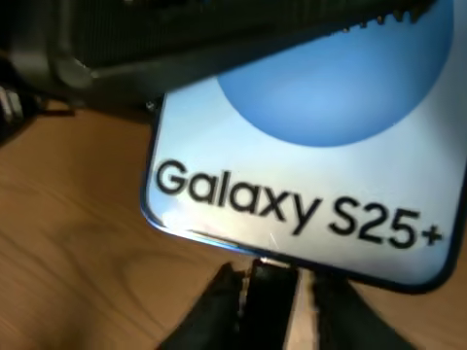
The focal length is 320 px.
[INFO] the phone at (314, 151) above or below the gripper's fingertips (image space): Above.
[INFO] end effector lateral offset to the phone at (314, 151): Right 0.4 inches.
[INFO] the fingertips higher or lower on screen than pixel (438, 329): Higher.
